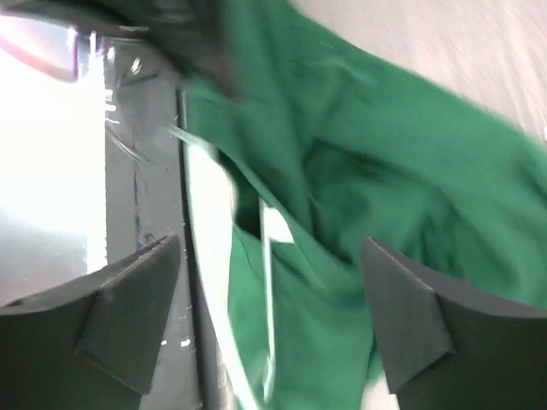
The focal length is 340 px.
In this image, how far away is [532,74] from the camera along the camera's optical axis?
307 millimetres

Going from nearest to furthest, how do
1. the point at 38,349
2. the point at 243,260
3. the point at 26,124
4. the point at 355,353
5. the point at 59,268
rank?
the point at 38,349, the point at 355,353, the point at 243,260, the point at 59,268, the point at 26,124

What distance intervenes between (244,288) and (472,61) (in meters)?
0.310

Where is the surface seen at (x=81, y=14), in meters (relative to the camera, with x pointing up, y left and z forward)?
(0.076, 0.077, 0.131)

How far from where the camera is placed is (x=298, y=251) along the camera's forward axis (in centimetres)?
28.0

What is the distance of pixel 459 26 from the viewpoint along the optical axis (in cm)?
33.2

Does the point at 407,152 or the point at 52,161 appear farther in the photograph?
the point at 52,161

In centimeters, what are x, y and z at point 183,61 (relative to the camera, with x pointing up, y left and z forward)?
(7.4, 4.7, 17.2)

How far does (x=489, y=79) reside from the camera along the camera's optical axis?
12.47 inches

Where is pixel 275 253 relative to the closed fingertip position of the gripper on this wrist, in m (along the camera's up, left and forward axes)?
(-0.025, -0.004, 0.145)

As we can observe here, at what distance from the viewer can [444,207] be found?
0.896 feet

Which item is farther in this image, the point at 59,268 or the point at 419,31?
the point at 59,268

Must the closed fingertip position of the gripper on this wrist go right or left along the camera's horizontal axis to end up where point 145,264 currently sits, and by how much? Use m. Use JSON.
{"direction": "left", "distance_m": 0.040}

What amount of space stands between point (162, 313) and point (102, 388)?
4.4 centimetres

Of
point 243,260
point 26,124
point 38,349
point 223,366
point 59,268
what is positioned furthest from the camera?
point 26,124

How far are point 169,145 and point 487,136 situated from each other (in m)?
0.325

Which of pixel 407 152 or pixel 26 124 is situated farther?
pixel 26 124

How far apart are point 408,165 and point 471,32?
6.79 inches

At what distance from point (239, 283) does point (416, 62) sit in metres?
0.281

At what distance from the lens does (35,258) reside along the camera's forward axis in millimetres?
422

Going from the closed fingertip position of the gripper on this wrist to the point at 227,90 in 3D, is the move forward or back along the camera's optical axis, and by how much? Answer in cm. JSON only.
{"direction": "forward", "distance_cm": 4.7}

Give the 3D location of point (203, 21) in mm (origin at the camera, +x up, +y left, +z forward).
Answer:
(89, 34, 161)

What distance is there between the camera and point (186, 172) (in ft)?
1.292

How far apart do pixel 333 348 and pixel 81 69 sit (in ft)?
1.553

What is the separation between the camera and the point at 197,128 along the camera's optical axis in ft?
0.622

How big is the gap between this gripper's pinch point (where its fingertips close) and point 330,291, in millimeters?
152

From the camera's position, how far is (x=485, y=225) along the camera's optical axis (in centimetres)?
24.4
